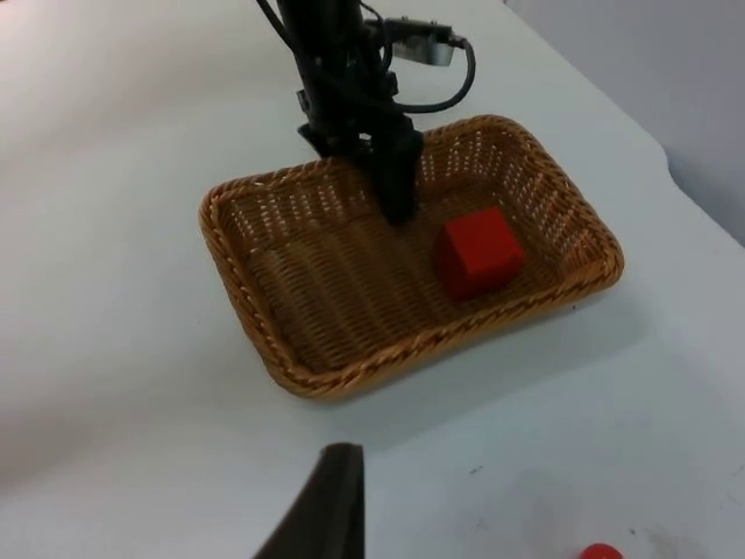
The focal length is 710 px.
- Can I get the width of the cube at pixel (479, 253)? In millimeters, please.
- 70 millimeters
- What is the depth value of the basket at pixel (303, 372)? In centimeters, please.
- 47.2 centimeters
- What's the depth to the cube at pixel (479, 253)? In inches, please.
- 21.2 inches
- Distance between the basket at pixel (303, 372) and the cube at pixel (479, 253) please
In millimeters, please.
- 166 millimeters
